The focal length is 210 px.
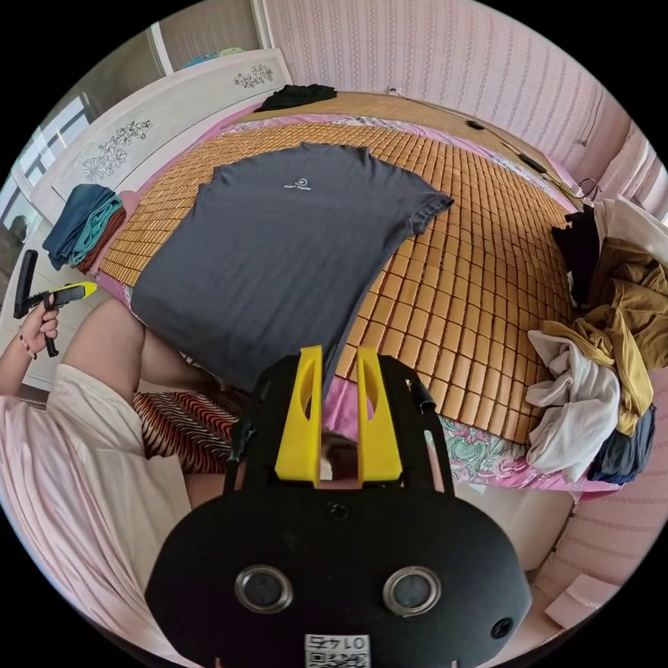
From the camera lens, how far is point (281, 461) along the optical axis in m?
0.06

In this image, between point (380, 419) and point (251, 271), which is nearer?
point (380, 419)

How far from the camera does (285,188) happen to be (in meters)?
0.40

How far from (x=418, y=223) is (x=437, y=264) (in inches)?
3.53

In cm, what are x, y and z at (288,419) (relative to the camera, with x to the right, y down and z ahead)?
(-1.7, 3.2, 7.3)

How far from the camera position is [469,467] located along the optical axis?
0.21m

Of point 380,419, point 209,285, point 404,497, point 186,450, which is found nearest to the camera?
point 404,497

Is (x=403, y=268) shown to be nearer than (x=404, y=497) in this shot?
No

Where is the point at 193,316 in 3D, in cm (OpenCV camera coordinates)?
(-23.3, -3.3, 29.9)

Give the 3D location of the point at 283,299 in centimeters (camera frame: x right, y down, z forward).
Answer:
(-7.1, -5.0, 28.9)

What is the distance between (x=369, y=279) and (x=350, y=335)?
0.08 m

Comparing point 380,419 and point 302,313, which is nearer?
point 380,419

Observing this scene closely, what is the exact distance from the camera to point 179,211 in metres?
0.42

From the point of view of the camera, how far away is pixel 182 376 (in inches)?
21.49

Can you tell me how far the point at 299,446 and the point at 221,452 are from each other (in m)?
0.30

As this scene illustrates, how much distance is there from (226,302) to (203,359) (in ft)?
0.34

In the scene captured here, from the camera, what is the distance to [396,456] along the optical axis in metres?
0.06

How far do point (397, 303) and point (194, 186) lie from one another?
27.97 inches

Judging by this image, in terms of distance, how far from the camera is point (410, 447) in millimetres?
61

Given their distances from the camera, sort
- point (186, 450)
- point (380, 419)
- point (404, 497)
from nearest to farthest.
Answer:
point (404, 497)
point (380, 419)
point (186, 450)

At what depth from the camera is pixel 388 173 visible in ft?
1.32

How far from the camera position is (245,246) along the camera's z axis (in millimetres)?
334

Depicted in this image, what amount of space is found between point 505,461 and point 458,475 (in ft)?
0.24
